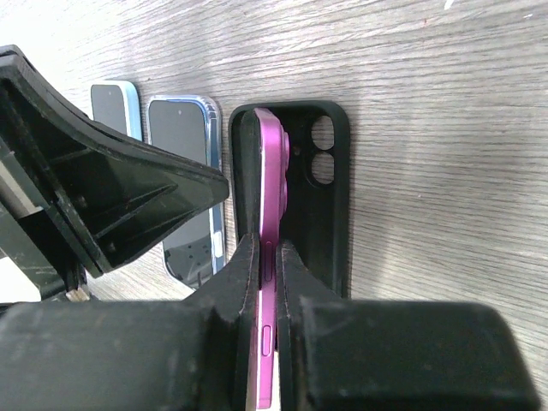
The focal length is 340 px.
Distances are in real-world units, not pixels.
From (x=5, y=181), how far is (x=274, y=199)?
93 mm

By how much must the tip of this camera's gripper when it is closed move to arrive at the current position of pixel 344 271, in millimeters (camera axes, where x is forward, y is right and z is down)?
(23, 38, 16)

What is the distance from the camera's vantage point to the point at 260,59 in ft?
0.60

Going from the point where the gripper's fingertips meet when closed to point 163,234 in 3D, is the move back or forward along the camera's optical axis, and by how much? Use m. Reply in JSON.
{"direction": "forward", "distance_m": 0.033}

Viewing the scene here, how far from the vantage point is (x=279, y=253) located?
0.12 meters

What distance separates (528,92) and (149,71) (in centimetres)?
24.2

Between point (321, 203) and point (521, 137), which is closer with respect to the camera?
point (521, 137)

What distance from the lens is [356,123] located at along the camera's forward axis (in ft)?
0.51

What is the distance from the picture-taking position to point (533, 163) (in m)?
0.12

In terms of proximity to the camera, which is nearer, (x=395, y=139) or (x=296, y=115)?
(x=395, y=139)

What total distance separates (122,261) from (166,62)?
149mm

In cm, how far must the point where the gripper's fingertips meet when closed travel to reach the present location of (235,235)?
8.5

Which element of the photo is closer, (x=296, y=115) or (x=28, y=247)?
(x=28, y=247)

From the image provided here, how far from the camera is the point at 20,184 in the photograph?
11.7 centimetres

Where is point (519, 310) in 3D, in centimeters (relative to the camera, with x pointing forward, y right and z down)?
(12.8, 9.4, 4.1)

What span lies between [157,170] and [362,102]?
0.10 metres

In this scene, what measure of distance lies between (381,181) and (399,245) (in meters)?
0.03

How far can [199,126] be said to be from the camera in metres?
0.21

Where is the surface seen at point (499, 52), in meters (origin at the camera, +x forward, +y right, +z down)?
(0.114, 0.077, -0.052)

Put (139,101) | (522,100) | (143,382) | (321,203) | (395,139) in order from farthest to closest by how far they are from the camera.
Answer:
1. (139,101)
2. (321,203)
3. (395,139)
4. (522,100)
5. (143,382)

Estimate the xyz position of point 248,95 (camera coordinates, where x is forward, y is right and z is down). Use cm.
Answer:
(19.5, -1.5, -6.4)

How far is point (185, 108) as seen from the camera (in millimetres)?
217

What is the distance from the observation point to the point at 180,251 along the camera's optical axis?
0.27 m

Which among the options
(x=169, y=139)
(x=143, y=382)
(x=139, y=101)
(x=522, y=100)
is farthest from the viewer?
(x=139, y=101)

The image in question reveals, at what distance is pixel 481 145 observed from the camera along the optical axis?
12.4 centimetres

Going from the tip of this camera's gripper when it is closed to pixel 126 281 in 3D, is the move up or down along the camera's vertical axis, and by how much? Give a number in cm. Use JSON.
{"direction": "down", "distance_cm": 6.9}

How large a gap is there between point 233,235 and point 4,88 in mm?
149
